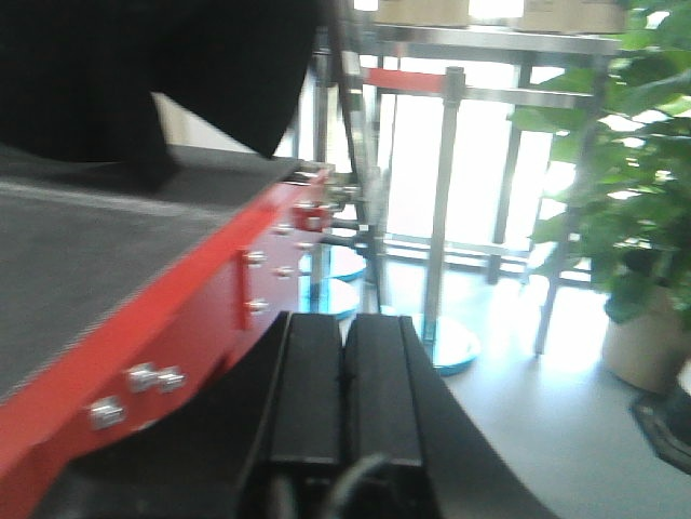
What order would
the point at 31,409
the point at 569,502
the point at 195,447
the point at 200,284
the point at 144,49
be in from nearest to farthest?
the point at 195,447, the point at 31,409, the point at 200,284, the point at 144,49, the point at 569,502

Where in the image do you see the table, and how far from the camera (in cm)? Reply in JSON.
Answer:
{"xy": [87, 249], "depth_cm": 48.0}

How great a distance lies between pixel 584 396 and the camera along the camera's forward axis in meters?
1.351

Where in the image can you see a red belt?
(405, 79)

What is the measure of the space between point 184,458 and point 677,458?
1.395 m

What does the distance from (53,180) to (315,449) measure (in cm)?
65.2

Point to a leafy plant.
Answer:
(637, 216)

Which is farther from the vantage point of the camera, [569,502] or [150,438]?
[569,502]

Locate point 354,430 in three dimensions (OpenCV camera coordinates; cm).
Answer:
(0.3, 3.0, 8.2)

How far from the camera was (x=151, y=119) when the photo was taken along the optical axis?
24.75 inches

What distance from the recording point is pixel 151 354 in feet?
1.234

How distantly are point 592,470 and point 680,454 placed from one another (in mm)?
208

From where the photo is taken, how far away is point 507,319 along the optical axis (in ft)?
5.581

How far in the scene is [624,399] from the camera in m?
1.342

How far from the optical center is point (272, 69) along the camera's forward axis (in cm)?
72.0

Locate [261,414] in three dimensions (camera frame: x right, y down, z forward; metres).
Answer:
(-0.011, 0.027, 0.081)

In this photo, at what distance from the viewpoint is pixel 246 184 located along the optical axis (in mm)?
697

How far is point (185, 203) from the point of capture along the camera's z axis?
60.8 centimetres

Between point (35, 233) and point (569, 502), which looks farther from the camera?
point (569, 502)

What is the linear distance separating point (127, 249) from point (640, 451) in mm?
1194
